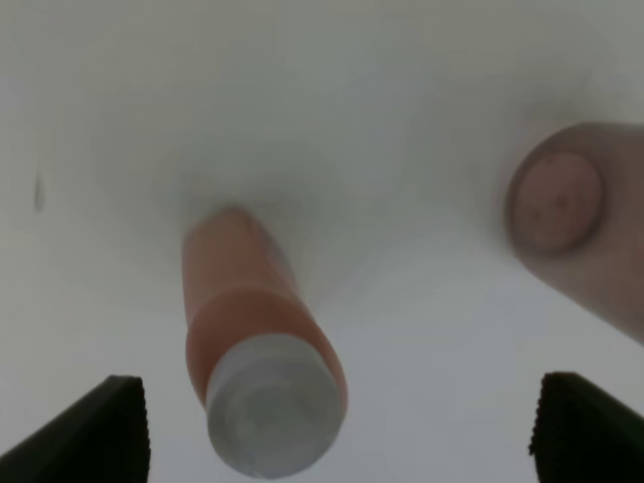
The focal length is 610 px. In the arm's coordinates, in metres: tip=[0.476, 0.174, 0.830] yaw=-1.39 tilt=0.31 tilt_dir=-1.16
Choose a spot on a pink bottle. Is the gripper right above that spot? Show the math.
Pink bottle: pixel (243, 302)
Spot straight below the gripper: (345, 393)
Offset right in the image ≈ -0.016 m
Offset up in the image ≈ 0.012 m
Image right, in the arm's axes = (cos(yaw), sin(yaw)) = (cos(-1.39), sin(-1.39)) = (0.180, -0.984)
Image up, in the arm's axes = (-sin(yaw), cos(yaw)) = (0.984, 0.180)
Move = offset right · image right + offset up · image up = -0.016 · (0.180, -0.984) + 0.012 · (0.984, 0.180) = (0.009, 0.018) m
Goal = tip + move = (0.476, 0.174) + (0.009, 0.018) = (0.485, 0.192) m
Distance to move = √(0.009² + 0.018²) = 0.02012 m
Lined up (within 0.02 m)? 0.02012 ≥ 0.02, so no
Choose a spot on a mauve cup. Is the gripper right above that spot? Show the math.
Mauve cup: pixel (564, 212)
Spot straight below the gripper: (345, 393)
Offset right in the image ≈ 0.101 m
Offset up in the image ≈ 0.011 m
Image right, in the arm's axes = (cos(yaw), sin(yaw)) = (cos(-1.39), sin(-1.39)) = (0.180, -0.984)
Image up, in the arm's axes = (-sin(yaw), cos(yaw)) = (0.984, 0.180)
Move = offset right · image right + offset up · image up = 0.101 · (0.180, -0.984) + 0.011 · (0.984, 0.180) = (0.029, -0.097) m
Goal = tip + move = (0.476, 0.174) + (0.029, -0.097) = (0.505, 0.077) m
Distance to move = √(0.029² + (-0.097)²) = 0.101 m
Lined up (within 0.02 m)? 0.101 ≥ 0.02, so no
